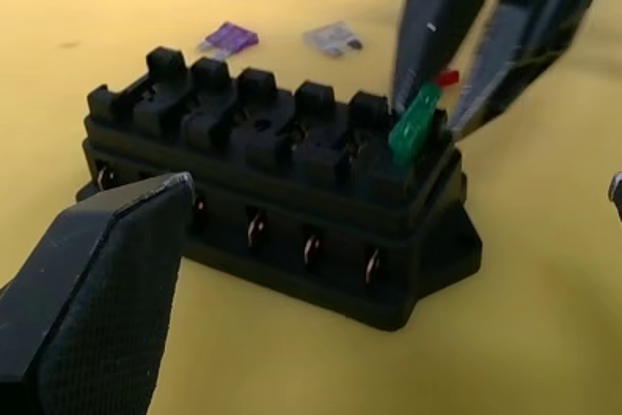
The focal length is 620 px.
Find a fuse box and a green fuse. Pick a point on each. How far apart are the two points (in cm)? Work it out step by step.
Fuse box: pixel (277, 186), depth ~ 13.4 cm
Green fuse: pixel (410, 126), depth ~ 13.1 cm
Offset in the image plane ~ 3.2 cm
Depth offset = 13.4 - 13.1 = 0.3 cm
Straight-line distance = sqrt(offset in the image plane**2 + depth offset**2) = sqrt(3.2**2 + 0.3**2) = 3.2 cm
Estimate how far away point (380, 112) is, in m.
0.144
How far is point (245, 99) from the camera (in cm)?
15.9
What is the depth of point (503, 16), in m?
0.137
